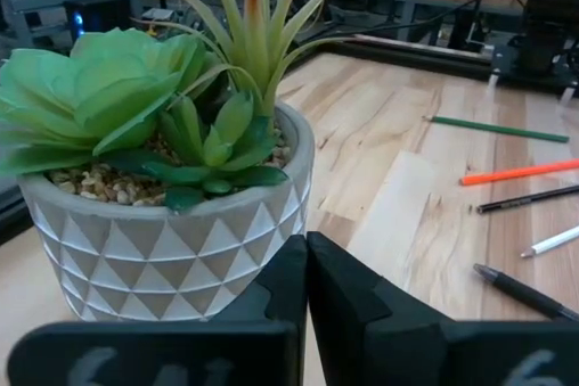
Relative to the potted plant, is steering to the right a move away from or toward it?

away from

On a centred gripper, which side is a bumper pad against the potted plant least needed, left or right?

right

